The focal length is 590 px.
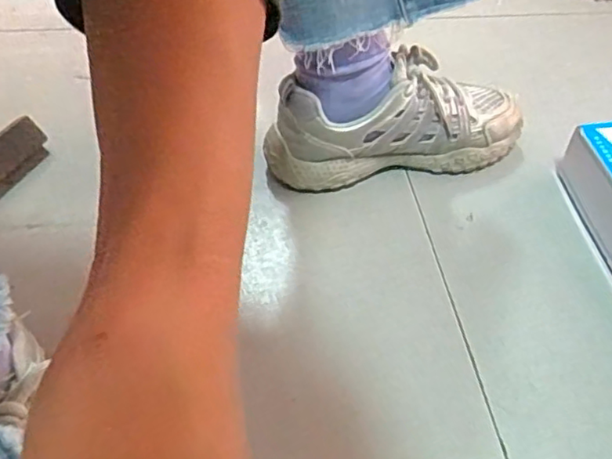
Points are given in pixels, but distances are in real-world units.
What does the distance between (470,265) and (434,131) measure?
12.3 centimetres

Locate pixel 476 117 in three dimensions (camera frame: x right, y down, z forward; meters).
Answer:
(0.154, -0.101, 0.518)

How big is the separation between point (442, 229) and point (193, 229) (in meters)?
0.38

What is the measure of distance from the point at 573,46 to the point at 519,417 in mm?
535

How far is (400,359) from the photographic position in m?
0.42

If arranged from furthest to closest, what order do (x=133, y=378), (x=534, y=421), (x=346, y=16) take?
(x=346, y=16) > (x=534, y=421) > (x=133, y=378)

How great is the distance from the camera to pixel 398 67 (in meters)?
0.48

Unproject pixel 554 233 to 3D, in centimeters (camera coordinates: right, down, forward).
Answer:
(22.0, 0.4, 50.1)

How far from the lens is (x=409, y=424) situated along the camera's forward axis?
0.39 metres

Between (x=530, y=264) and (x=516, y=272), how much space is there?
1.7 cm

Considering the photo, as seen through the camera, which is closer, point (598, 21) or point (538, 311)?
point (538, 311)

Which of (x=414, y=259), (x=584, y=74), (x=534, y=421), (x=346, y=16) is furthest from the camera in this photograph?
(x=584, y=74)

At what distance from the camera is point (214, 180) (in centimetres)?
16.4

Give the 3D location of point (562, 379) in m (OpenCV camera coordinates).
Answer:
(0.186, 0.109, 0.406)

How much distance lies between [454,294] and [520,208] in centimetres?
12.6

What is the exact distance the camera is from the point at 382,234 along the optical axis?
19.60 inches

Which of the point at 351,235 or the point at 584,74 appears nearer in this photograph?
the point at 351,235

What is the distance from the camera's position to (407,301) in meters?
0.46

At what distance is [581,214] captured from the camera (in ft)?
1.66

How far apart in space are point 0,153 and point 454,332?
16.12 inches

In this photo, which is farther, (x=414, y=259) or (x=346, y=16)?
(x=414, y=259)

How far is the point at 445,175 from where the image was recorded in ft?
1.78

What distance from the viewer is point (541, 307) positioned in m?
0.45
